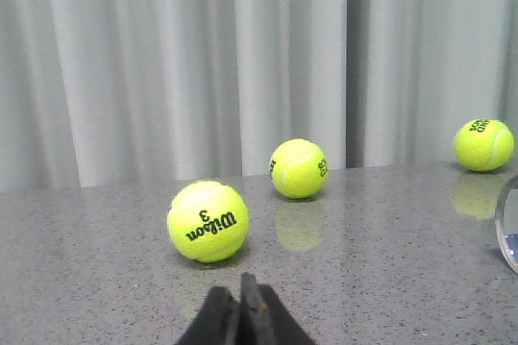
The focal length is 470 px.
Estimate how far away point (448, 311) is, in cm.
30.6
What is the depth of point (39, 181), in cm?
69.4
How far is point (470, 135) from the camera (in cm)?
58.6
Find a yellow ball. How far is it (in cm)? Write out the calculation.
Pixel: (209, 218)
Endpoints: (167, 221), (249, 221)
Apparent size = 249 - 167 = 82 px
True size ≈ 6.7 cm
Depth = focal length · true size / apparent size = 470 · 6.7 / 82 = 38.4 cm
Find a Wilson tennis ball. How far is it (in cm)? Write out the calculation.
Pixel: (298, 163)
Endpoints: (299, 139), (299, 198)
Apparent size = 198 - 139 = 59 px
True size ≈ 6.7 cm
Depth = focal length · true size / apparent size = 470 · 6.7 / 59 = 53.4 cm
